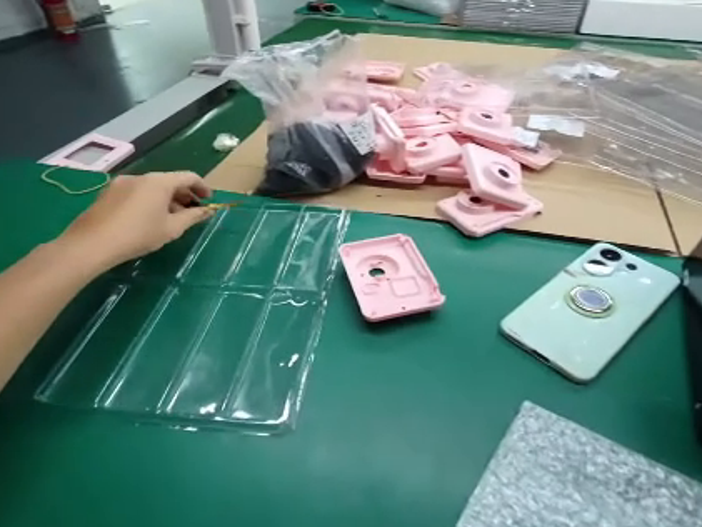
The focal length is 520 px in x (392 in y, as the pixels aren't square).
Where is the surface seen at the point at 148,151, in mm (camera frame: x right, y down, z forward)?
(-278, -201, 701)

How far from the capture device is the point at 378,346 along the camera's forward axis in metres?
0.437

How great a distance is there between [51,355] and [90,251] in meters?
0.119

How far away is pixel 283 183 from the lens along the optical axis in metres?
0.558

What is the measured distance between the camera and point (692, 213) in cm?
53.6

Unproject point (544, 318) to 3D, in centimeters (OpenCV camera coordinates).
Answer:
(15.6, 5.5, 44.2)

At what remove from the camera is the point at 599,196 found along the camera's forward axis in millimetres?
558

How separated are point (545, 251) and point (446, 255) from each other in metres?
0.102

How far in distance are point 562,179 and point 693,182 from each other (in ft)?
0.472

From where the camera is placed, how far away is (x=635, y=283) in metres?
0.461

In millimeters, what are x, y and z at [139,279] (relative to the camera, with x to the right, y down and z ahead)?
(-186, 13, 493)

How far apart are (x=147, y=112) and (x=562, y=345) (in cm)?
73.9

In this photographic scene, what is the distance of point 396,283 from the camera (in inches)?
18.23

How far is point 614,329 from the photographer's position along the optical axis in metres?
0.431

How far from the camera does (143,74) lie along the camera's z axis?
4029mm

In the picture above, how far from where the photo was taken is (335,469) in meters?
0.382
